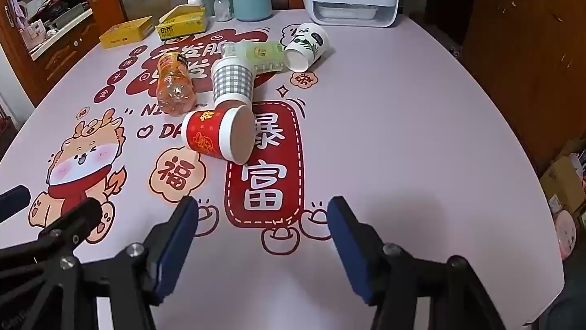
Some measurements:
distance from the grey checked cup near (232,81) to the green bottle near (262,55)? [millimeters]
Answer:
102 mm
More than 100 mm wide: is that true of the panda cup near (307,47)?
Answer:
no
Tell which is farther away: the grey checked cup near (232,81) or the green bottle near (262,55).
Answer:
the green bottle
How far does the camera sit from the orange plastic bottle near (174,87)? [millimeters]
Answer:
357 mm
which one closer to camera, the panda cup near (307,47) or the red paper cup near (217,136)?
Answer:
the red paper cup
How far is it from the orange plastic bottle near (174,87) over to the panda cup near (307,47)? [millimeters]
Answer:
237 mm
